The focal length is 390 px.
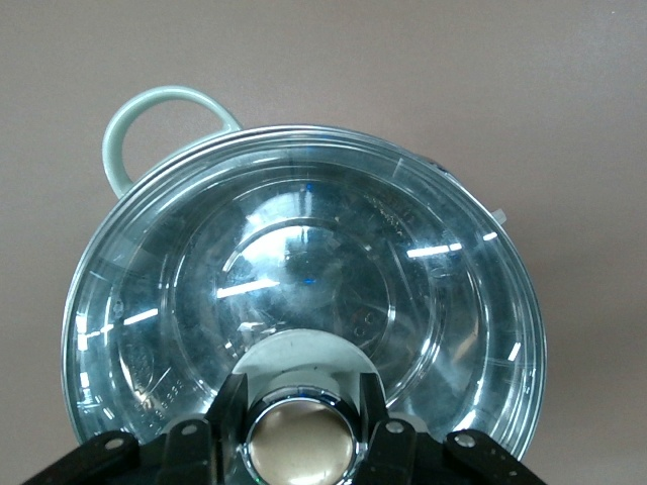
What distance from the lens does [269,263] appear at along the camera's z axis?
0.26m

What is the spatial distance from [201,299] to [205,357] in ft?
0.12

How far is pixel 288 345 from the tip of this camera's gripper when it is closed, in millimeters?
21

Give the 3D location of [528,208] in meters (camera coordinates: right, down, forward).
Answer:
(0.170, -0.032, 0.330)

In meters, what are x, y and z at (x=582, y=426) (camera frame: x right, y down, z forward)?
(0.239, 0.168, 0.363)

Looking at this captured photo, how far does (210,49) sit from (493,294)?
0.886ft

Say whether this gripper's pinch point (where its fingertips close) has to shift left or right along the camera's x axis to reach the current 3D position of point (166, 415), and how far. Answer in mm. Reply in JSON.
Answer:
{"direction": "left", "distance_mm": 78}

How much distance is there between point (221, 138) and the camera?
0.18 metres

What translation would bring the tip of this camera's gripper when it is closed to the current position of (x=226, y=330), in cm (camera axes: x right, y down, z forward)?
(-5.4, -0.8, 8.8)

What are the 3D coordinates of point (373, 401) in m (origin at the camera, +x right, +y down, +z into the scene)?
(0.016, 0.053, 0.134)

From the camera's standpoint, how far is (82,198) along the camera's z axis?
1.036 ft

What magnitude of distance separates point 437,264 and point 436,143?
135 mm

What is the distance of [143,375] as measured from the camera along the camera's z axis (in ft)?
0.70

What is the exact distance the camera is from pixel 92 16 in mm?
295

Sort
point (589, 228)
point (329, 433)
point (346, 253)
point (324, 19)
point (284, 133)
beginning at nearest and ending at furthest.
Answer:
1. point (329, 433)
2. point (284, 133)
3. point (346, 253)
4. point (324, 19)
5. point (589, 228)

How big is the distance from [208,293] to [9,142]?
218 millimetres

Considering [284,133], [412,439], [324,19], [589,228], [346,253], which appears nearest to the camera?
[412,439]

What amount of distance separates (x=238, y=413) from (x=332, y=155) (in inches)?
4.88

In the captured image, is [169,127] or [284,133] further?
[169,127]

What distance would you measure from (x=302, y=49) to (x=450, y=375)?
10.15 inches

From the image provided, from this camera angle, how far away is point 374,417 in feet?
0.41

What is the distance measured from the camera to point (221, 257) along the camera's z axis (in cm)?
24.4

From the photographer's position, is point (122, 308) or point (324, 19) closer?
point (122, 308)

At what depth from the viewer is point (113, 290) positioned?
201 mm

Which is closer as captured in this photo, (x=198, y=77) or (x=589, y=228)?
(x=198, y=77)

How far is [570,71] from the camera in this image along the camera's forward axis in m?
0.31

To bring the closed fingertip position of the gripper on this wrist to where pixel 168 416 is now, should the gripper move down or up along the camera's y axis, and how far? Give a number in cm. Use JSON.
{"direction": "down", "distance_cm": 3.1}
